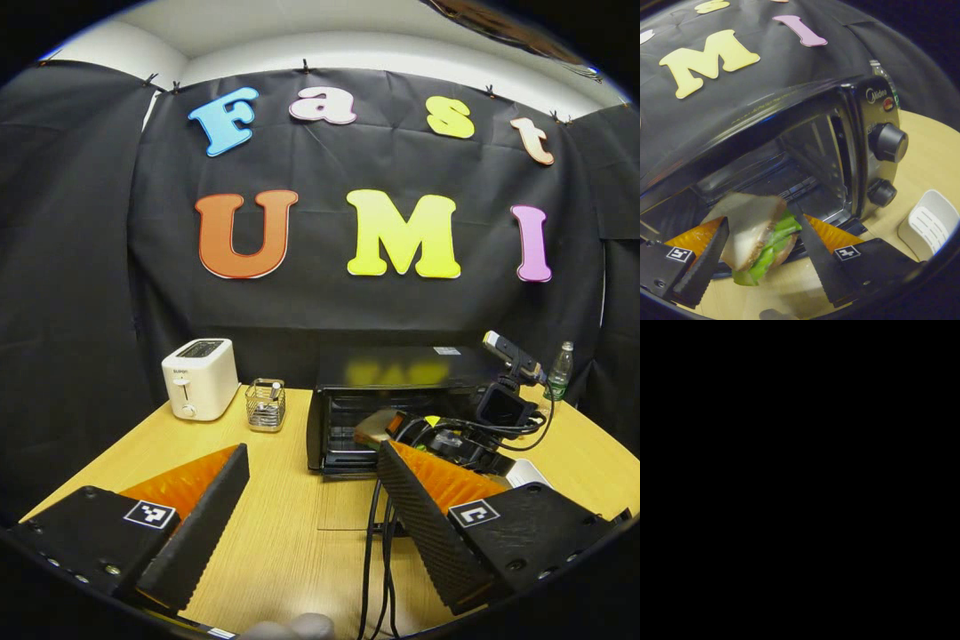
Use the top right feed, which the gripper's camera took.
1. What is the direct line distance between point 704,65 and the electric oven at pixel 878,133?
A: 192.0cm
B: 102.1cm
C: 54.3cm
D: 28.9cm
C
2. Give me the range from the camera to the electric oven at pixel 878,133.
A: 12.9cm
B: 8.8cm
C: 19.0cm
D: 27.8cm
B
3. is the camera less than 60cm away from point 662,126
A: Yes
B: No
A
